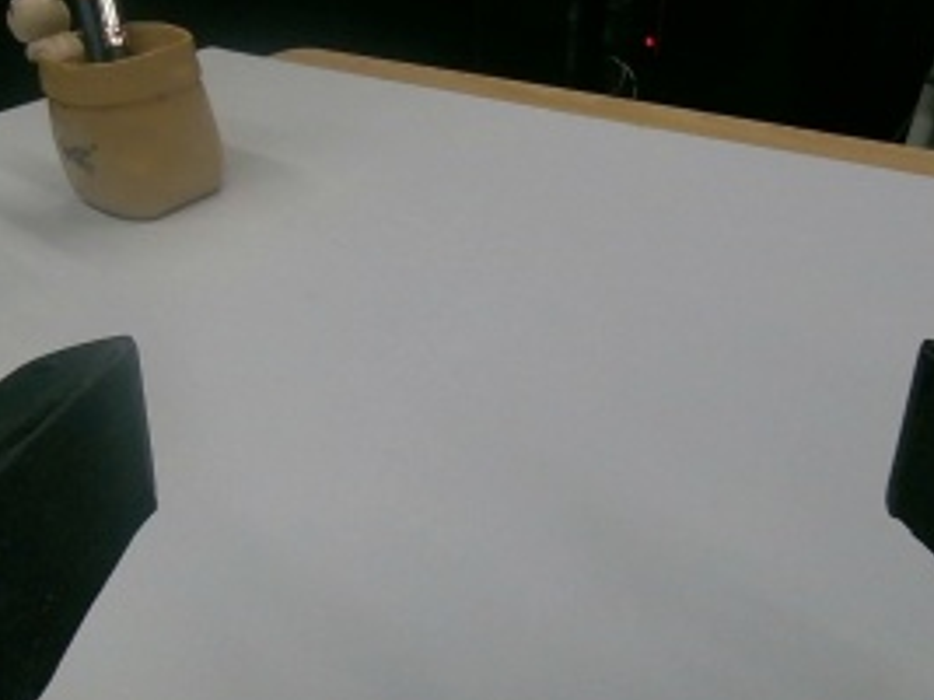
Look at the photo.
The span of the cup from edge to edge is 7.3 cm.
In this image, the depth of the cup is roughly 34.9 cm.
